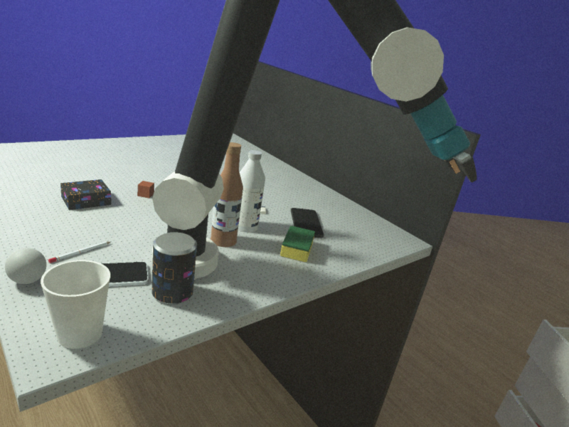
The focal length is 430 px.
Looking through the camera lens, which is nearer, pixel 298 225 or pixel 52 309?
pixel 52 309

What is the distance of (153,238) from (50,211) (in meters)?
0.26

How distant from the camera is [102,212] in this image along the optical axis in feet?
3.35

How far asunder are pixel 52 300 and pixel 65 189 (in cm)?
49.9

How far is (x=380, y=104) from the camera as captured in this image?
1.20m

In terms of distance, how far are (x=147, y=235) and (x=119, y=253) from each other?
0.09 m

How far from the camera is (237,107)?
723 mm

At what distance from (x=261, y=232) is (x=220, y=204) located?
16.9 cm

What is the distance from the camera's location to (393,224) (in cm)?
122.2

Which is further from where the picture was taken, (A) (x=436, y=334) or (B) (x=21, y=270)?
(A) (x=436, y=334)

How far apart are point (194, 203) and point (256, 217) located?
11.31 inches

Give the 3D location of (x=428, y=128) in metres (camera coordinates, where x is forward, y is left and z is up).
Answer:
(0.681, -0.229, 0.135)

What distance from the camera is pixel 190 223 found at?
0.78 m

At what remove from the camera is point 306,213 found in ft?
3.87

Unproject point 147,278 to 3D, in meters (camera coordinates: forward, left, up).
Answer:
(0.805, 0.257, -0.122)

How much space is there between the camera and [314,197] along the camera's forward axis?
130.9 centimetres

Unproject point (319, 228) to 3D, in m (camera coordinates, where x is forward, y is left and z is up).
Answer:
(1.105, -0.091, -0.039)

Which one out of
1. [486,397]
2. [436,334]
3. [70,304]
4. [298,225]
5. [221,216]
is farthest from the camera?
[436,334]

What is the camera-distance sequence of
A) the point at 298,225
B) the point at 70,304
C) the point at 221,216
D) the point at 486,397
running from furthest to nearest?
the point at 486,397 → the point at 298,225 → the point at 221,216 → the point at 70,304

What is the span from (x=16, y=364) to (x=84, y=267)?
15.8 centimetres

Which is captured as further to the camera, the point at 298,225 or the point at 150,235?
the point at 298,225

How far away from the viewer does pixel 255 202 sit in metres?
1.01

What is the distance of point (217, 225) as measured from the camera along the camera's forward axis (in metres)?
0.95
